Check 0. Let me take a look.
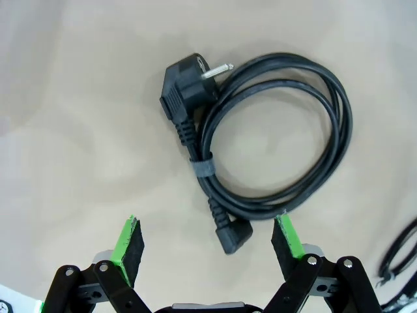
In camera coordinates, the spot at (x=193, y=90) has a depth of 15.1 cm.
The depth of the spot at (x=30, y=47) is 14.2 cm.
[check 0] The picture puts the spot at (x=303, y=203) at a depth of 23.6 cm.
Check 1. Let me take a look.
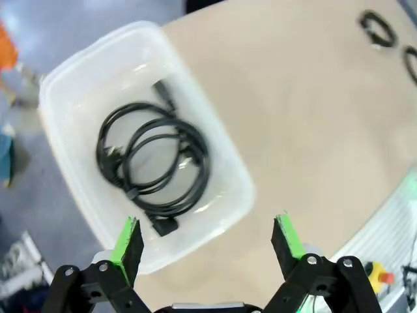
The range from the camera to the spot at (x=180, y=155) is 37.4 cm.
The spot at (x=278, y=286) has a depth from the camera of 40.8 cm.
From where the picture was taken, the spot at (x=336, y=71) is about 46.1 cm away.
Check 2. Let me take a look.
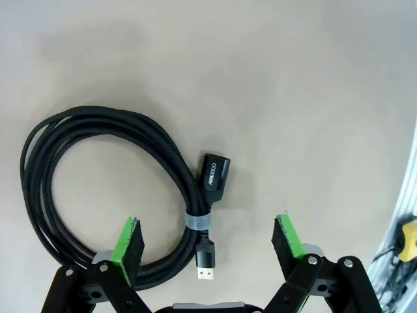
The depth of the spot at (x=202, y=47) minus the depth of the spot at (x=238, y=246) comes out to -4.0 cm.
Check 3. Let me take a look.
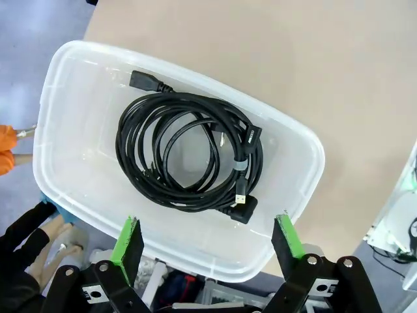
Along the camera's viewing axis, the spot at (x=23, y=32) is 115.6 cm out.
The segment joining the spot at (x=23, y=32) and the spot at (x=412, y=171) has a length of 224.8 cm.
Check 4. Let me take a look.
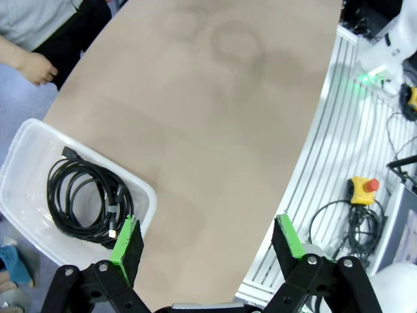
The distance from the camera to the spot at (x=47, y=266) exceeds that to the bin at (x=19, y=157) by 83.1 cm.
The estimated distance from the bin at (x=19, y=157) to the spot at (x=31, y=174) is 6.9 cm.
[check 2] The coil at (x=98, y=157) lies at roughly 15.8 cm from the camera.
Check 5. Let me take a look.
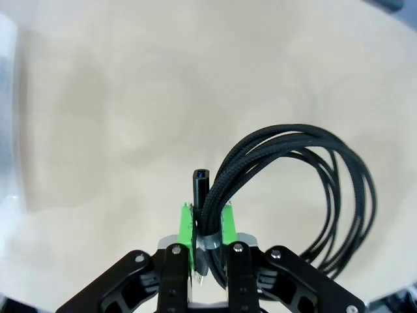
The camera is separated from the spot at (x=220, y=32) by 23.8 cm.
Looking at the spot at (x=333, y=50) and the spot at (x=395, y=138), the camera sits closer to the spot at (x=333, y=50).
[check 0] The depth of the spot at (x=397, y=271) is 34.8 cm.
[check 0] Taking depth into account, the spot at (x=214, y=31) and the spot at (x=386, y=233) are 38.0 cm apart.
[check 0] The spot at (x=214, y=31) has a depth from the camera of 16.4 cm.
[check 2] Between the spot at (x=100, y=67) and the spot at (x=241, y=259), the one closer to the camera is the spot at (x=100, y=67).
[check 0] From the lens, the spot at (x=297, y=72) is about 18.3 cm away.
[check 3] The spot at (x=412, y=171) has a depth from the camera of 45.1 cm.
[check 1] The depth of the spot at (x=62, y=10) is 131.2 cm.
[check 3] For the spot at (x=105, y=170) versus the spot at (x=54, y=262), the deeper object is the spot at (x=54, y=262).
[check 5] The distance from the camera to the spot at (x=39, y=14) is 20.5 cm.
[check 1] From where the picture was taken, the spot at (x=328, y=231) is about 42.8 cm away.
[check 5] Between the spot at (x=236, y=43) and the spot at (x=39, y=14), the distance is 25.9 cm.
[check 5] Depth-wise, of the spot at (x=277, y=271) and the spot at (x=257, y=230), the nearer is the spot at (x=277, y=271).
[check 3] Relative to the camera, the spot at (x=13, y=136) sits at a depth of 102.8 cm.
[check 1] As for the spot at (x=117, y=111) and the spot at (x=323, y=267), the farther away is the spot at (x=117, y=111).
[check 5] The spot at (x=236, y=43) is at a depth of 24.3 cm.
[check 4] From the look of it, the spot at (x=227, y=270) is 46.1 cm from the camera.
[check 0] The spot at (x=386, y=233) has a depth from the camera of 29.3 cm.
